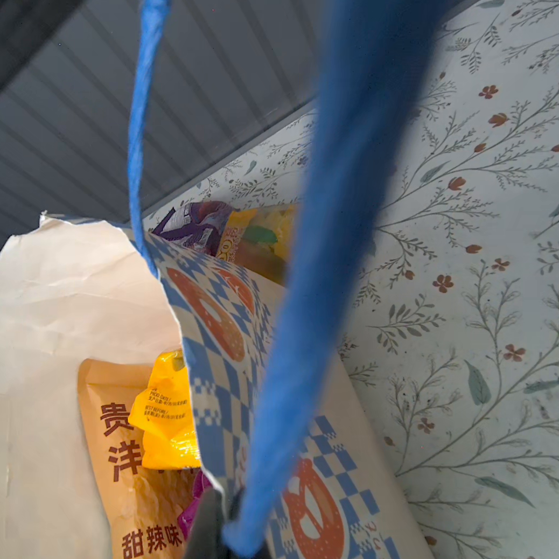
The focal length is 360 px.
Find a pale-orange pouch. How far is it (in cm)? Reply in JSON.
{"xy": [122, 434], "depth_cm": 28.6}
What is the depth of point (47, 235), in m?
0.209
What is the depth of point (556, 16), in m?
0.376
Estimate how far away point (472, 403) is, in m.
0.293
